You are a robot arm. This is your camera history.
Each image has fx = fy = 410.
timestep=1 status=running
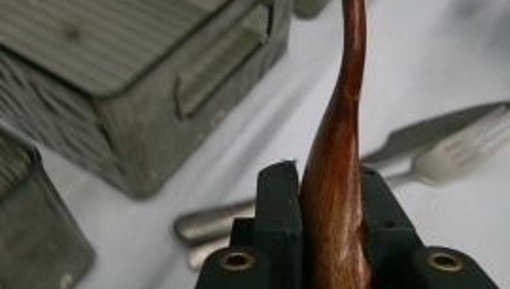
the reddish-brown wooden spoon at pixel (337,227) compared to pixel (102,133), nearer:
The reddish-brown wooden spoon at pixel (337,227)
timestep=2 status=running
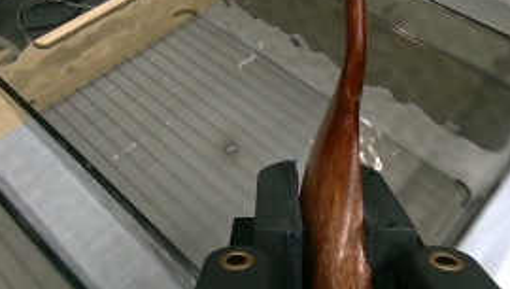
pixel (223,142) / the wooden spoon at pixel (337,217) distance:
7 in
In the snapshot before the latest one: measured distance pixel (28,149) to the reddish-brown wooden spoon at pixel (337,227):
4 in
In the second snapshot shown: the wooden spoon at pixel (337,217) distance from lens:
3 in
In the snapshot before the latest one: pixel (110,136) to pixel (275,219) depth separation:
4 in
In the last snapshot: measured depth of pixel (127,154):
10 in
